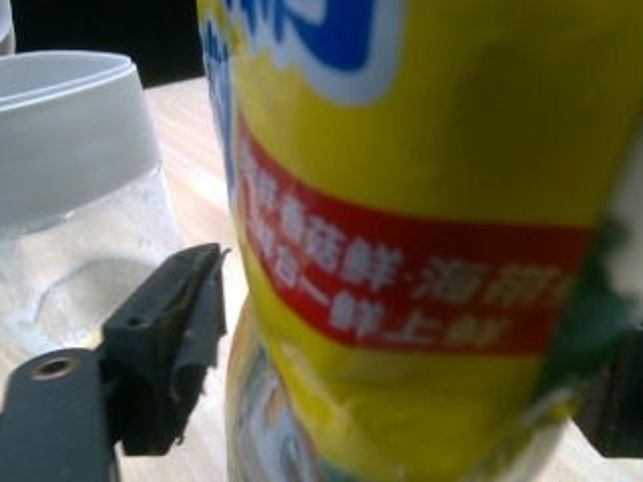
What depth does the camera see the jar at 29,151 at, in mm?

124mm, roughly.

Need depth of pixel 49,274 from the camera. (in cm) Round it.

Depth: 16cm.

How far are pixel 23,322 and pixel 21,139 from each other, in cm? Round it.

Best guess: 9cm.

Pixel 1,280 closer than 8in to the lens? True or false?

true

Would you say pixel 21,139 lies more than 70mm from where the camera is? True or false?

true

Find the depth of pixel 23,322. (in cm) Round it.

18cm or so.

